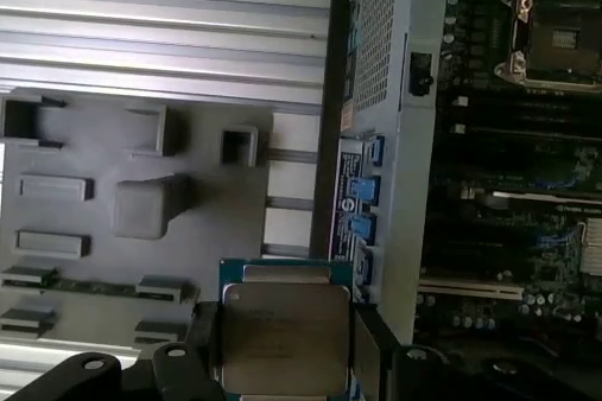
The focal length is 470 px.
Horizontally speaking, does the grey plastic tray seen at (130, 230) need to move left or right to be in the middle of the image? right
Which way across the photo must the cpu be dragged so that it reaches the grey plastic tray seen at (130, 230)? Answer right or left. left
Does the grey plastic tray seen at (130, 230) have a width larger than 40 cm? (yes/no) no
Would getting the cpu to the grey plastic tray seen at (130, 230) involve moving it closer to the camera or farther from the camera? farther
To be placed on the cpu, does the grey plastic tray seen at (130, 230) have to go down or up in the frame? down
